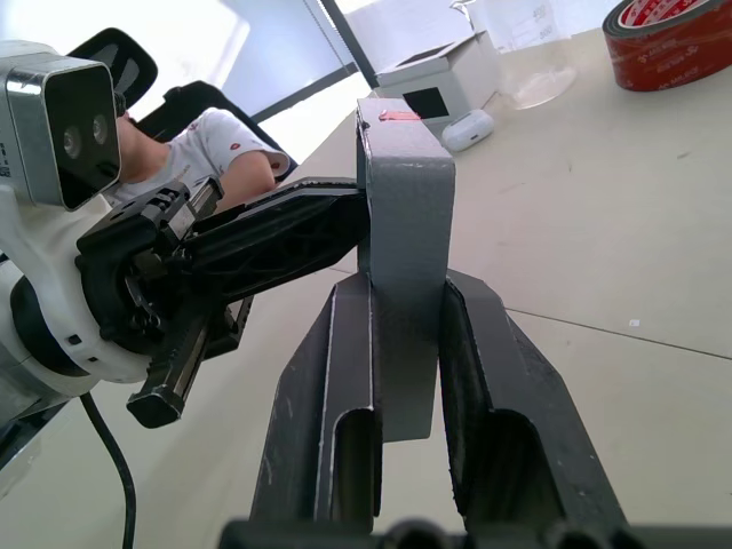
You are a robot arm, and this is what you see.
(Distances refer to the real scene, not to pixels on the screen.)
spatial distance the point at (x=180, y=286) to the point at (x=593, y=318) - 221 mm
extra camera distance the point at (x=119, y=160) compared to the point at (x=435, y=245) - 71 mm
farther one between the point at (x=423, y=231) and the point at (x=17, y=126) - The point at (x=17, y=126)
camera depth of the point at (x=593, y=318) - 257 mm
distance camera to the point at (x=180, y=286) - 146 mm
